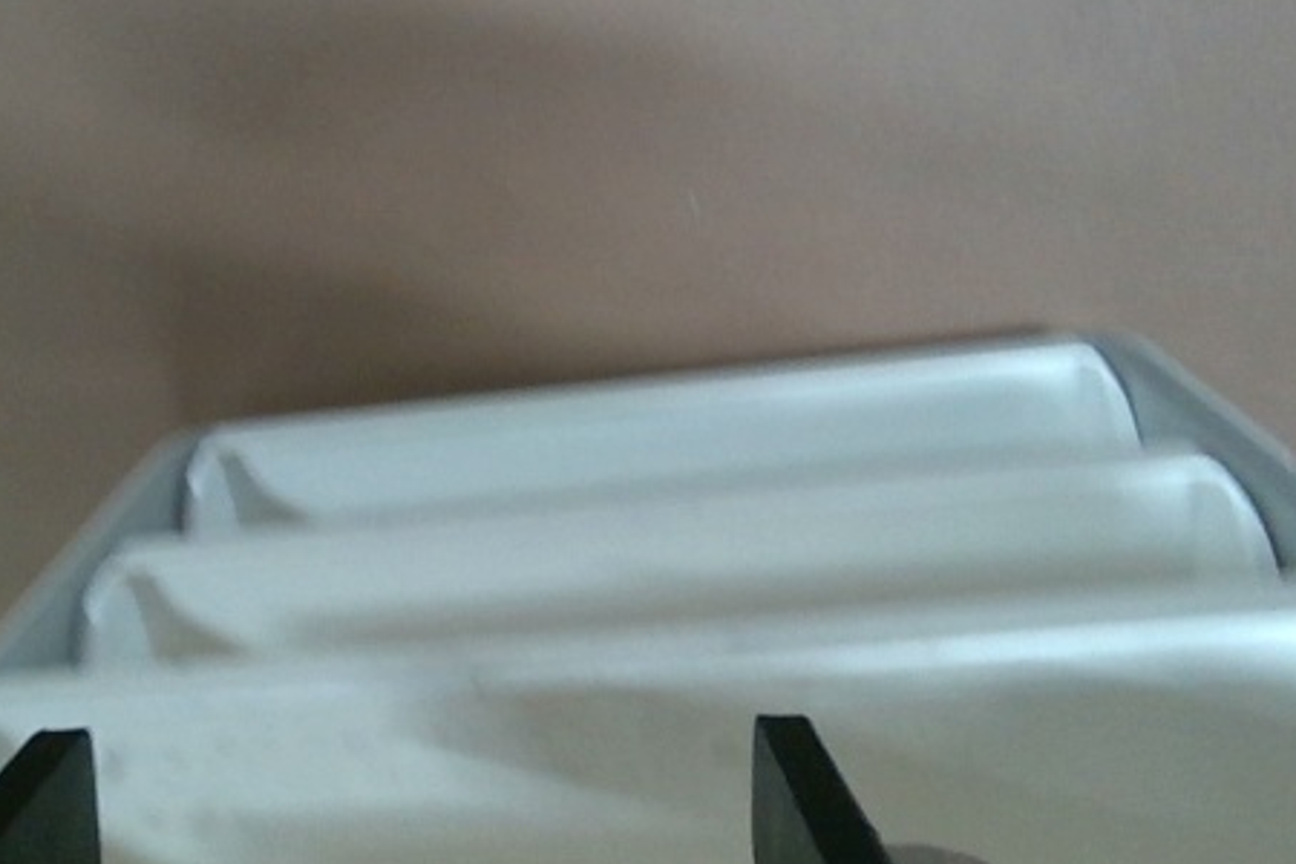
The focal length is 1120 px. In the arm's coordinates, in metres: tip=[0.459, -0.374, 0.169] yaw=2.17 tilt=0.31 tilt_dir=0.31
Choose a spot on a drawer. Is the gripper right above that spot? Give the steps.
Drawer: at (724, 758)
Going straight down, the gripper lands at: (519, 313)
Offset right in the picture ≈ 0.045 m
Offset up in the picture ≈ -0.019 m
Picture right, in the arm's axes = (cos(yaw), sin(yaw)) = (cos(2.17), sin(2.17)) = (-0.564, 0.826)
Picture up, in the arm's axes = (-sin(yaw), cos(yaw)) = (-0.826, -0.564)
Move = offset right × picture right + offset up × picture up = 0.045 × (-0.564, 0.826) + (-0.019) × (-0.826, -0.564) = (-0.010, 0.048) m
Target = tip + move = (0.459, -0.374) + (-0.010, 0.048) = (0.449, -0.326) m
Distance to move = √((-0.010)² + 0.048²) = 0.049 m
Lined up (within 0.02 m)? 0.049 ≥ 0.02, so no
